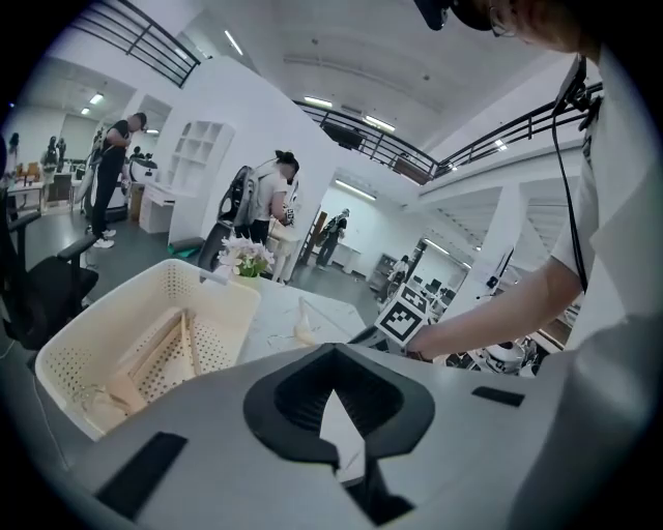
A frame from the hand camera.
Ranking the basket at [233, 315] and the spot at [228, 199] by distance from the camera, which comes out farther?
spot at [228, 199]

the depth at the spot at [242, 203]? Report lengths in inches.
38

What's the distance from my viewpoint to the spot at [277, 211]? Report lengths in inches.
46

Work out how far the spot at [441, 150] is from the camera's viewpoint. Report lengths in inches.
142

